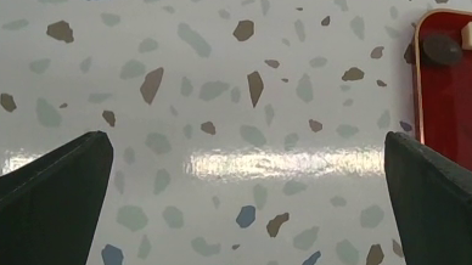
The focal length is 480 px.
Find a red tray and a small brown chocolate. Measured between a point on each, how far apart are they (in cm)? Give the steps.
Red tray: at (471, 101), depth ≈ 38.4 cm
Small brown chocolate: at (440, 52), depth ≈ 37.4 cm
Difference across the image ≈ 4.9 cm
Depth difference = 38.4 - 37.4 = 1.0 cm
Straight-line distance = √(difference across the image² + depth difference²) = √(4.9² + 1.0²) = 5.0 cm
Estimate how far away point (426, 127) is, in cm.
36.9
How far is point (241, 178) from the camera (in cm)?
32.9
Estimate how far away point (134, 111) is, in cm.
32.6
